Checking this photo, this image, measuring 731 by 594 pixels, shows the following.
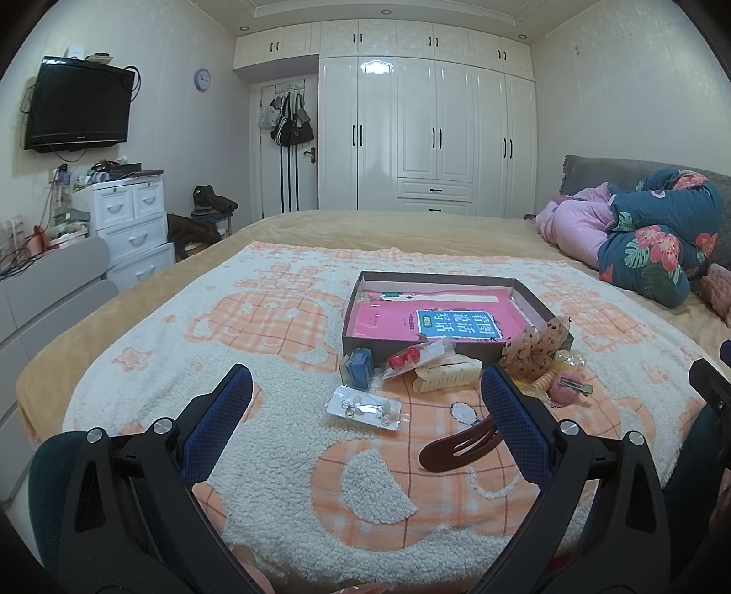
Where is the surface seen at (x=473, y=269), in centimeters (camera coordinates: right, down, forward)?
(26.0, -5.1, 64.1)

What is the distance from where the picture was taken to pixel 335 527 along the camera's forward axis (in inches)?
5.66

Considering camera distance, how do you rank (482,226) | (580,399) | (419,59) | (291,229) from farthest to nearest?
(419,59) > (482,226) > (291,229) > (580,399)

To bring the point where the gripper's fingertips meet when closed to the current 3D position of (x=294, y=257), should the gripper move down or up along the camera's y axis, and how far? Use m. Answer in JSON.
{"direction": "up", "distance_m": 0.125}

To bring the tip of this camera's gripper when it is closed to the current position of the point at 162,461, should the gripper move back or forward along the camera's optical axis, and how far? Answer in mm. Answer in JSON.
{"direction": "back", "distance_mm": 84}

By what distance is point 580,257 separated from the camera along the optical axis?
0.797m

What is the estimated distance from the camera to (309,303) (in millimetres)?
465

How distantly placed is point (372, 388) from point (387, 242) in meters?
0.677

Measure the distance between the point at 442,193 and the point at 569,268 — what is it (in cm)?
220.6

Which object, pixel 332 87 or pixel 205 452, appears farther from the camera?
pixel 332 87

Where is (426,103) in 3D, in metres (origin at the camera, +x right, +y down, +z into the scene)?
(0.620, -1.891, 2.347)

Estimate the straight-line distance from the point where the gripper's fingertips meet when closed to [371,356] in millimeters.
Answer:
174

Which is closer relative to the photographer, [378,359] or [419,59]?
[378,359]

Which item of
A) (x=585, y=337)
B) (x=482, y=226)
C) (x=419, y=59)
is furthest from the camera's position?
(x=419, y=59)

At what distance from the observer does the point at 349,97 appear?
235.0cm

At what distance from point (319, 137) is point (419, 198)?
1208 mm

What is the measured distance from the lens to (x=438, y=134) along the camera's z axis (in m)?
2.465

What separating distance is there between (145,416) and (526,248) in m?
1.177

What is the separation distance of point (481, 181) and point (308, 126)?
203.7 centimetres

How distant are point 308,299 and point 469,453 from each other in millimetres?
366

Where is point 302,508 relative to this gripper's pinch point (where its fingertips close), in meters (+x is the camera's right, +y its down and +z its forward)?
(-0.045, 0.123, 0.025)

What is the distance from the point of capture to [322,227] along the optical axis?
1.217 meters

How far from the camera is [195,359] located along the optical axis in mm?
302

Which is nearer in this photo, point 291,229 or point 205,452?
point 205,452

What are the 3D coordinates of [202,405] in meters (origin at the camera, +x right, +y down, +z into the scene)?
(-0.052, 0.037, 0.074)

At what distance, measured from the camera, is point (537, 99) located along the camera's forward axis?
2152 mm

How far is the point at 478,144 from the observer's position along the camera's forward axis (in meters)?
2.470
